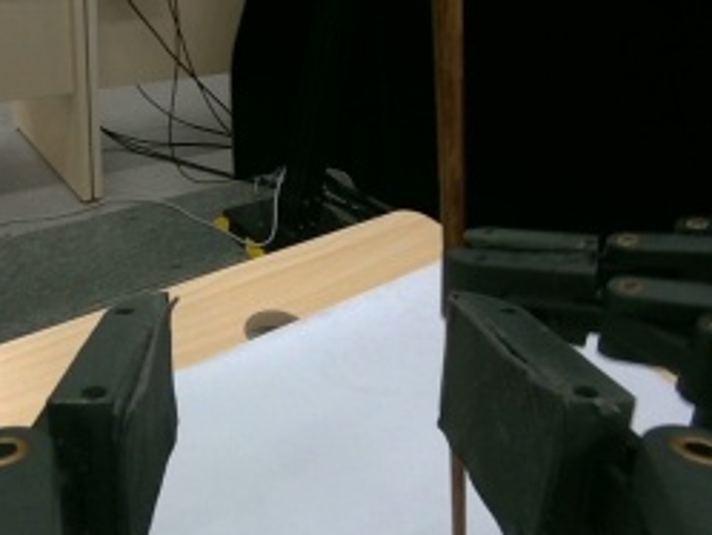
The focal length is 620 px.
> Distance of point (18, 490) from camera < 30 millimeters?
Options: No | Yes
No
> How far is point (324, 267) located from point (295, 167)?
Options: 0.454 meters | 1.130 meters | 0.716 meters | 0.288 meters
1.130 meters
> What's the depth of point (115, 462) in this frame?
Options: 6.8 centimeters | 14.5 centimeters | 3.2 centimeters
6.8 centimeters
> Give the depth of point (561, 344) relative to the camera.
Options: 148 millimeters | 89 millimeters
89 millimeters
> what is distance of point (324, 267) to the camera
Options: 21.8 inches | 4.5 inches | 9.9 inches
21.8 inches
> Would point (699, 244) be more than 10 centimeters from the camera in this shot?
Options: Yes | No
Yes
